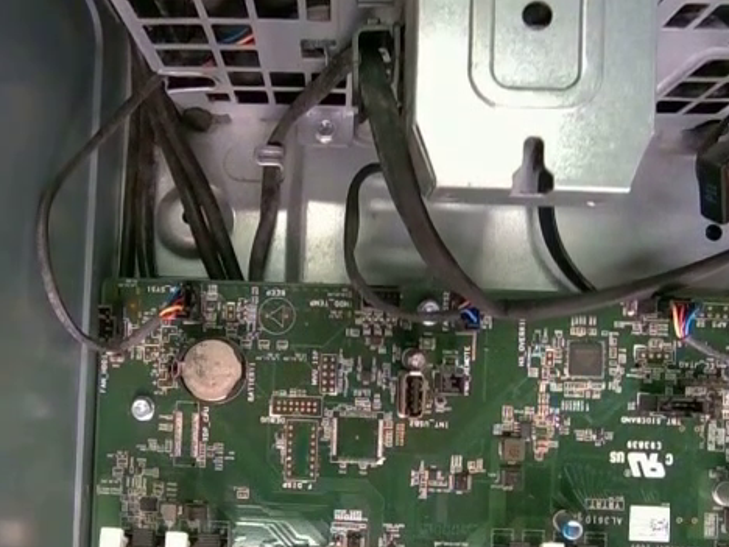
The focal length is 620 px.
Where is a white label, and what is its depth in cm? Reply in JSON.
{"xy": [648, 525], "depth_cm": 20.0}
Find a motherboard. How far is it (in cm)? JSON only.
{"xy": [600, 477], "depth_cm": 20.1}
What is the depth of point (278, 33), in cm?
16.8
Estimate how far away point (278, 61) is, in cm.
18.4
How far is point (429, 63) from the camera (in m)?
0.124
